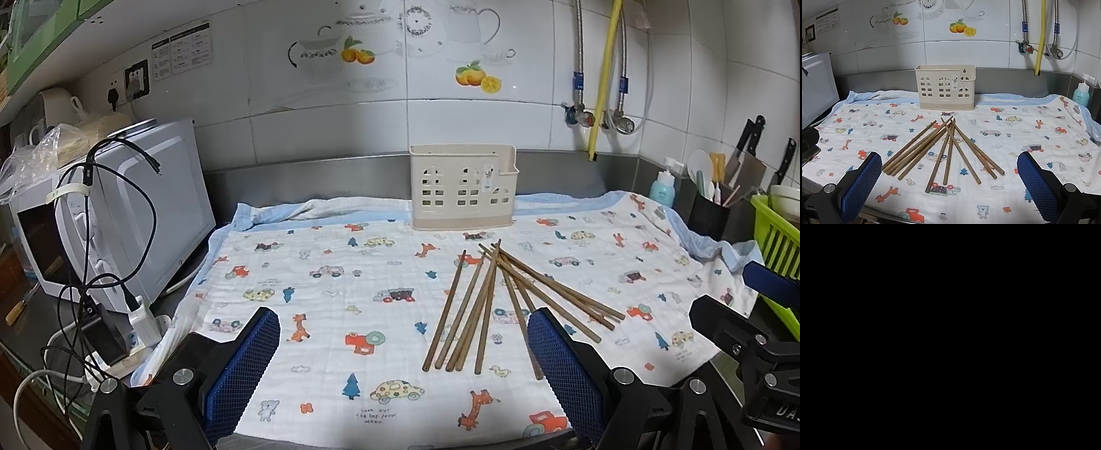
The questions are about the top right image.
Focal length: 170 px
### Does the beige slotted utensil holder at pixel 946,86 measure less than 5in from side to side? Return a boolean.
False

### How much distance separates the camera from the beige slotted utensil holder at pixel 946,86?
Approx. 53cm.

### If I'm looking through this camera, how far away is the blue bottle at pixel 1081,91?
Approx. 46cm.

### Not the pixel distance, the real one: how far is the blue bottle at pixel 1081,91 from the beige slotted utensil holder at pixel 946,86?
Approx. 49cm.

